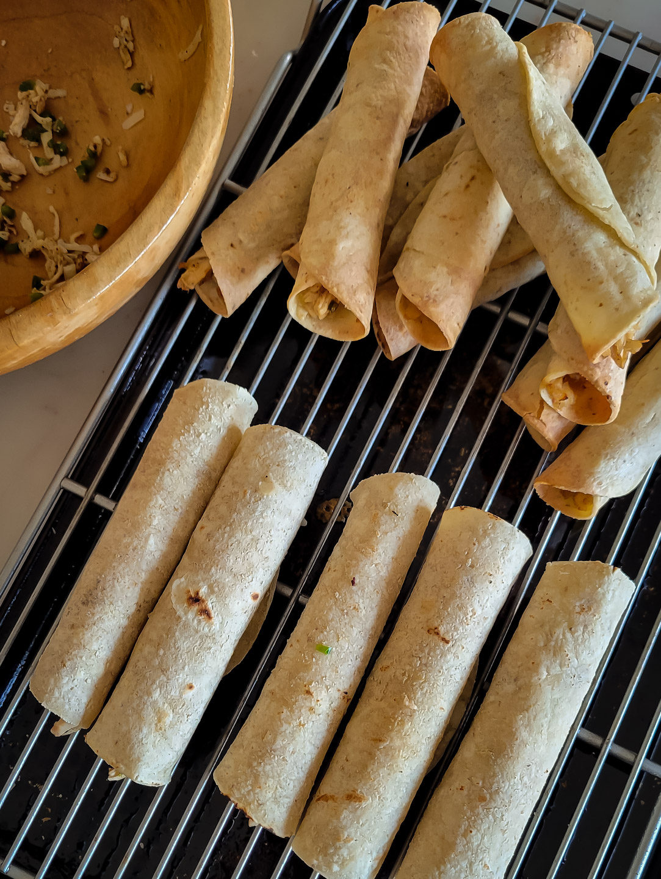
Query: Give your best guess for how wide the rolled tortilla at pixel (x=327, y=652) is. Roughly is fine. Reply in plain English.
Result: Measured across, the rolled tortilla at pixel (x=327, y=652) comes to 3 centimetres.
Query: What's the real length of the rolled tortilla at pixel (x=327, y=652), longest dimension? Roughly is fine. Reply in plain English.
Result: End to end, the rolled tortilla at pixel (x=327, y=652) spans about 14 centimetres.
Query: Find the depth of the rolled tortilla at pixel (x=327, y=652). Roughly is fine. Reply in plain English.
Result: The rolled tortilla at pixel (x=327, y=652) sits 34 centimetres from the camera.
